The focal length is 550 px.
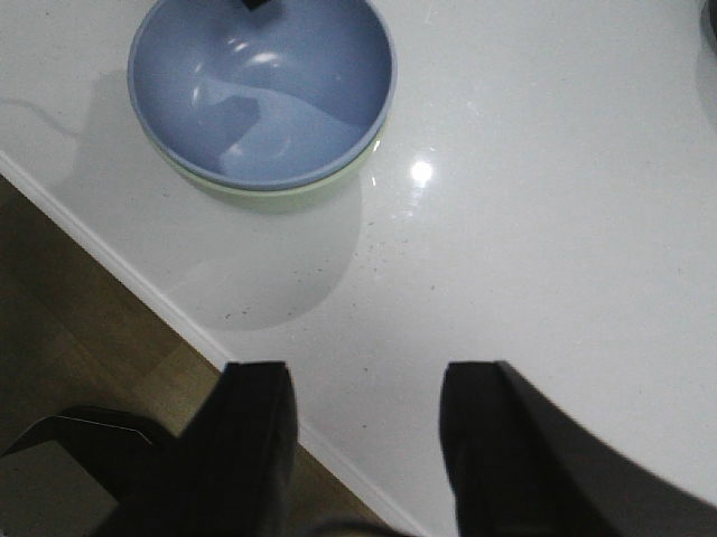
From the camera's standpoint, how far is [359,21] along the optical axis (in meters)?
0.305

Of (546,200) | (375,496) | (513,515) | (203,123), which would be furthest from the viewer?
(546,200)

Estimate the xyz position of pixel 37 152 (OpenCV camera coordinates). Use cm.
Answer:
(-19.1, -6.2, 33.5)

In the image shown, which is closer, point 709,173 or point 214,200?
point 214,200

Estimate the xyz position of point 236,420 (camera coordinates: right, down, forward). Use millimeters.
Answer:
(-19, 27, 90)

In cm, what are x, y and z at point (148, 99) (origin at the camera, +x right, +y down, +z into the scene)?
(-10.4, -7.9, 28.0)

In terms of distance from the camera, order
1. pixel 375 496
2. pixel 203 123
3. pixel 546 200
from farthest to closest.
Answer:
pixel 546 200
pixel 203 123
pixel 375 496

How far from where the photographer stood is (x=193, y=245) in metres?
0.317

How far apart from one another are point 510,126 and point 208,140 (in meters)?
0.193

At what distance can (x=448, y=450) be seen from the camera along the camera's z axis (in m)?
0.104

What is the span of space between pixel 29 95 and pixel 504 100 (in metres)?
0.307

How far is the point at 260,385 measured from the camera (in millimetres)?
99

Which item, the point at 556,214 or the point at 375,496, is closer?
the point at 375,496

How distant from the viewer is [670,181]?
1.166 ft

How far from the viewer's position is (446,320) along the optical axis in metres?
0.309

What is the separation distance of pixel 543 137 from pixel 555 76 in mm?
53

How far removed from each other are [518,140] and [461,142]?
0.038 meters

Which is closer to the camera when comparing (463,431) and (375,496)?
(463,431)

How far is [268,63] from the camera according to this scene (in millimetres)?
339

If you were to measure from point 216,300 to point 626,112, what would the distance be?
296mm

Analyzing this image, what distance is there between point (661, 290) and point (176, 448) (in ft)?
1.036

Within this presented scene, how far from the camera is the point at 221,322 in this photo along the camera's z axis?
0.986 feet

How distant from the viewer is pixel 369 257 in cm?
32.1
